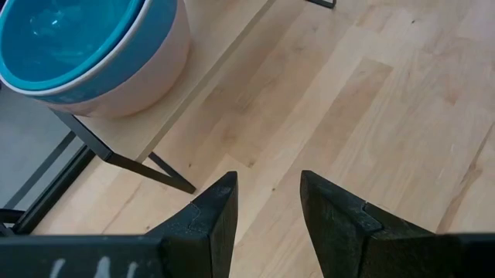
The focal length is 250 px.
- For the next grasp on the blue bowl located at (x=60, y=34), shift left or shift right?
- left
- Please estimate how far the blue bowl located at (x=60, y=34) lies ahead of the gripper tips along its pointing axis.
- ~6.0 in
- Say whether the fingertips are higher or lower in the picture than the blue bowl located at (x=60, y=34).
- lower
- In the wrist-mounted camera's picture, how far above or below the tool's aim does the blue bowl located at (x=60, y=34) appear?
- 2.8 in up
